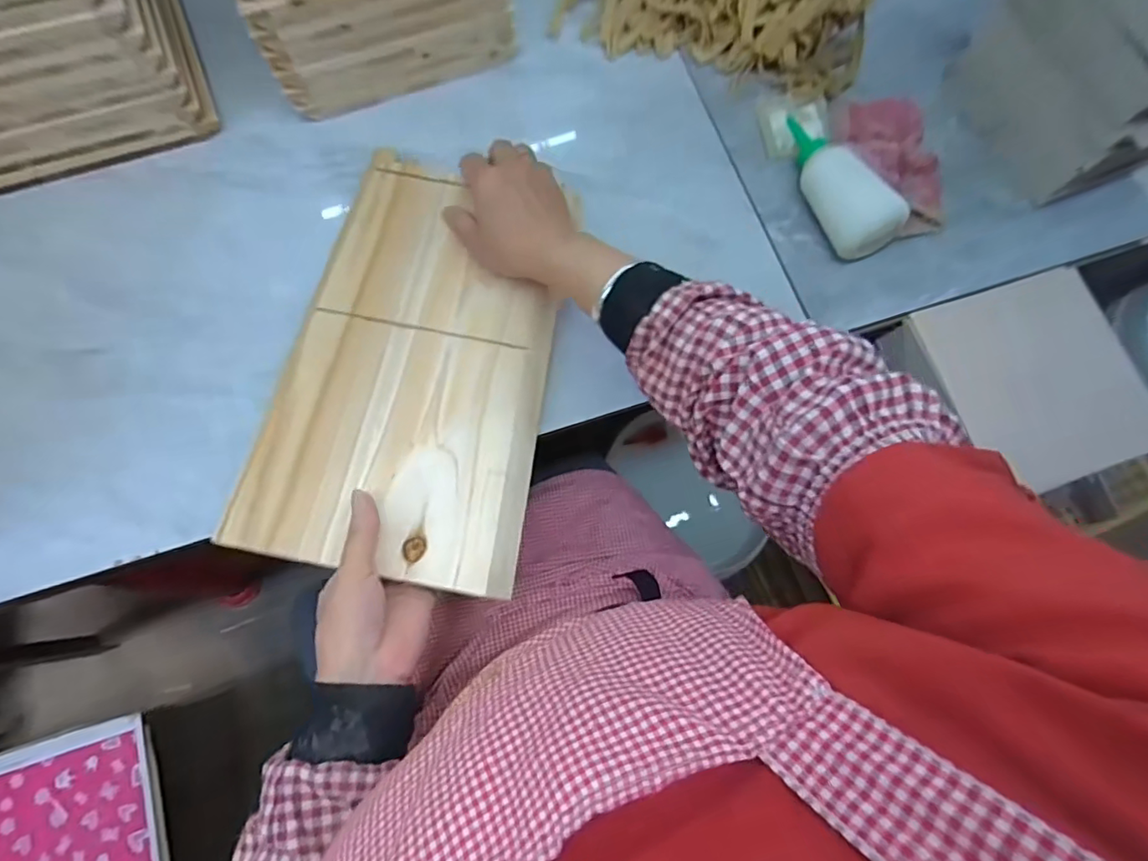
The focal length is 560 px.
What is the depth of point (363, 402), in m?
0.463
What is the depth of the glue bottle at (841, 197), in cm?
53.1
